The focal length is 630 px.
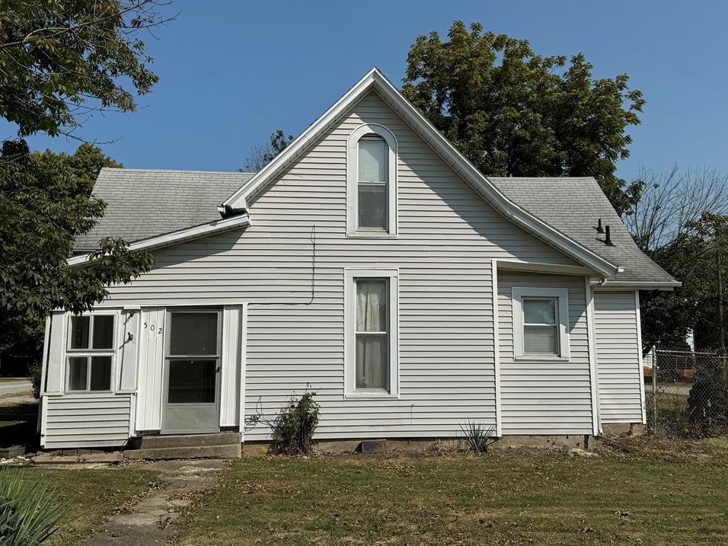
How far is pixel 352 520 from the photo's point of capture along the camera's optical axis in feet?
23.0

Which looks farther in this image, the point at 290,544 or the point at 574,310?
the point at 574,310

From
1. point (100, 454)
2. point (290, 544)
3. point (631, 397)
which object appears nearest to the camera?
point (290, 544)

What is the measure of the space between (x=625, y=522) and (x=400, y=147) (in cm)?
718

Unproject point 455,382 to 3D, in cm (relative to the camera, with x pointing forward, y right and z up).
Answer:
(1127, 164, -195)

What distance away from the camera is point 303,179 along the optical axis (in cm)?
1143

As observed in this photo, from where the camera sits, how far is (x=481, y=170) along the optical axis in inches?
1017

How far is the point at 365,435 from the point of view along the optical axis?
11021mm

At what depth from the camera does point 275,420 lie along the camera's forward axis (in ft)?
35.9

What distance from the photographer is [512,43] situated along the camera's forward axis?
27591 mm

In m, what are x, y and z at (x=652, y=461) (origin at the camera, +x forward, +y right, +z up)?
(10.71, 4.89, -3.19)

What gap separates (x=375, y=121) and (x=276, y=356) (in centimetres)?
462

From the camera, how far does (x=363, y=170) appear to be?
1164 centimetres

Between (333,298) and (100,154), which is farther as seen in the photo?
(100,154)

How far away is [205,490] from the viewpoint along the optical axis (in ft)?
27.5

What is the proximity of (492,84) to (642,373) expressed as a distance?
17.1 metres

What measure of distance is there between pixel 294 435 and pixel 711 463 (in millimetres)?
7076

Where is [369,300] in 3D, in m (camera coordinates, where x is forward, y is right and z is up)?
(11.45, 0.10, -0.50)

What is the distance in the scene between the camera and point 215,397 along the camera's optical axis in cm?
1095

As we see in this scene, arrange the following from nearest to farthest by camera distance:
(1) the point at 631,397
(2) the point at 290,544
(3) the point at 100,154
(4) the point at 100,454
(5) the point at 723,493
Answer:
(2) the point at 290,544 < (5) the point at 723,493 < (4) the point at 100,454 < (1) the point at 631,397 < (3) the point at 100,154

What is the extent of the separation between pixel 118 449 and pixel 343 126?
6.82 meters

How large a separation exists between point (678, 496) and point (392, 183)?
6.69 m

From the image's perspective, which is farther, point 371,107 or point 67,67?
point 371,107
